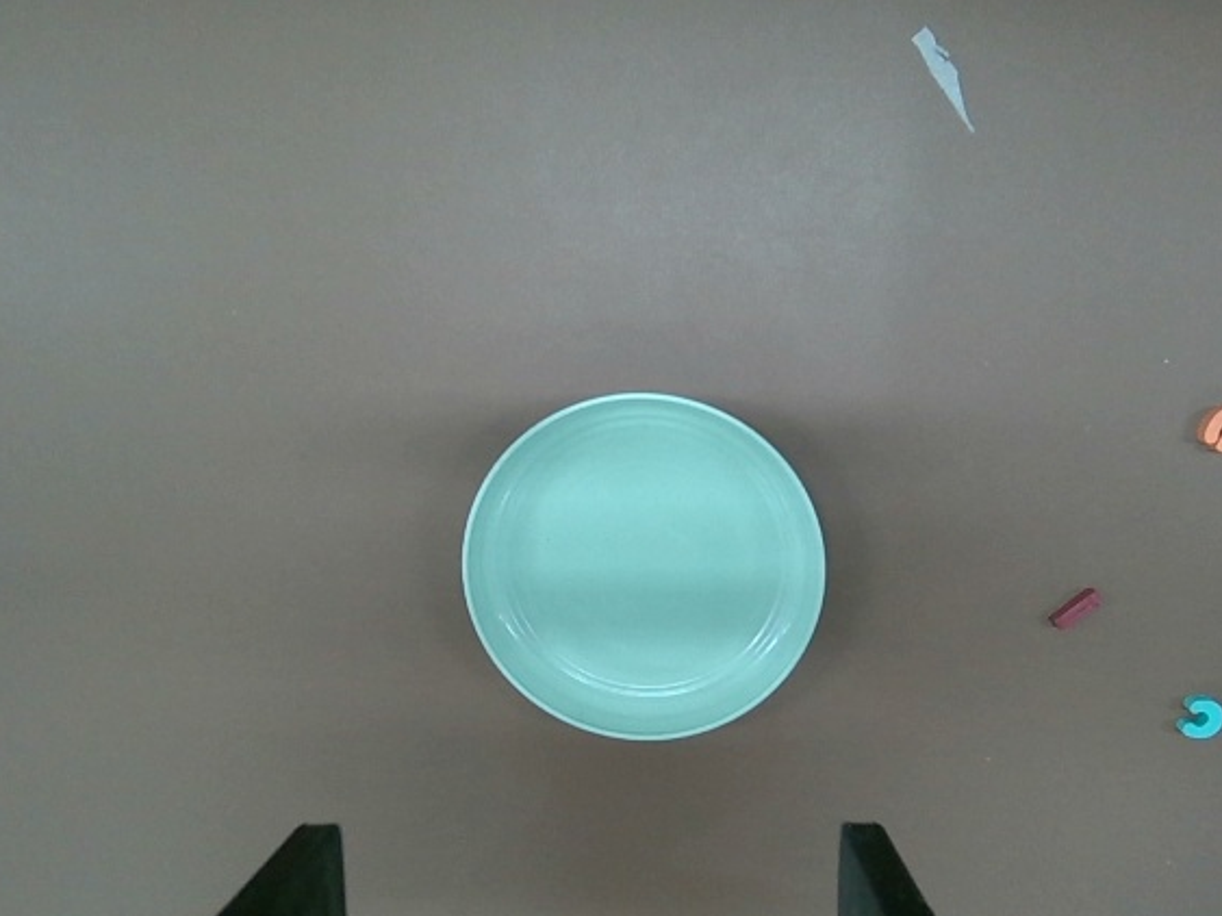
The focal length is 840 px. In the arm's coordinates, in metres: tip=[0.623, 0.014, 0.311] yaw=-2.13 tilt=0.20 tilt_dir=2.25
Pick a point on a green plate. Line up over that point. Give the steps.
Green plate: pixel (645, 567)
Spot straight below the gripper: (664, 479)
Offset right in the picture: about -0.012 m
Offset up in the picture: about -0.051 m
Picture right, in the arm's axes = (cos(yaw), sin(yaw)) = (cos(-2.13), sin(-2.13)) = (-0.531, -0.848)
Picture up, in the arm's axes = (-sin(yaw), cos(yaw)) = (0.848, -0.531)
Move = offset right * picture right + offset up * picture up = -0.012 * (-0.531, -0.848) + (-0.051) * (0.848, -0.531) = (-0.037, 0.037) m
New position = tip + move = (0.623, 0.014) + (-0.037, 0.037) = (0.586, 0.051) m
Distance to move = sqrt((-0.037)^2 + 0.037^2) = 0.052 m
Lined up to begin with (within 0.02 m)? 0.052 >= 0.02, so no
